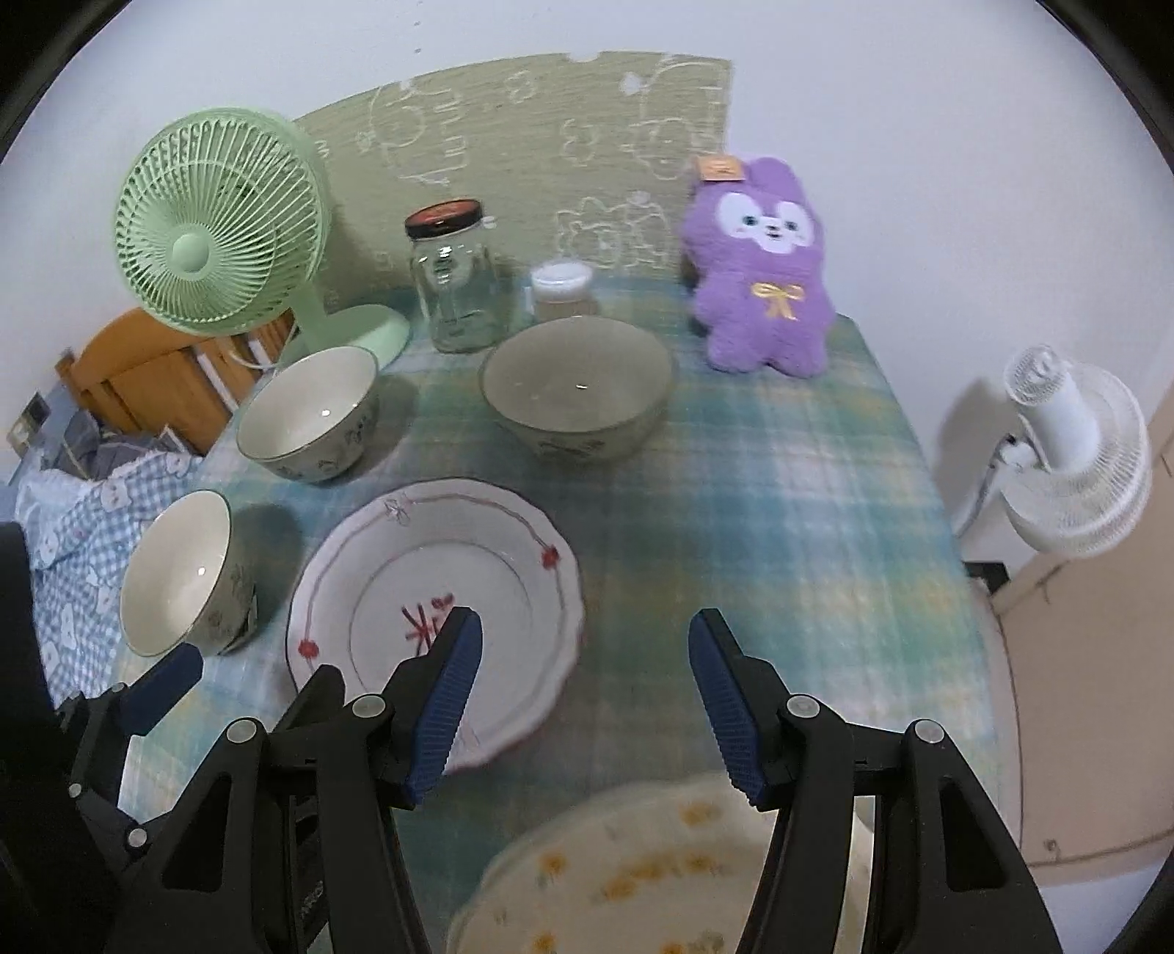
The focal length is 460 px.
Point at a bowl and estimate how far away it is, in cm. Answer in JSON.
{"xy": [585, 385], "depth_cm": 32.3}
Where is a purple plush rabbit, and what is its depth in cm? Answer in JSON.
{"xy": [752, 236], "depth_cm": 31.5}
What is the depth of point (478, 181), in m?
0.381
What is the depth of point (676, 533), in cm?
28.2
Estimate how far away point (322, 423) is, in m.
0.327
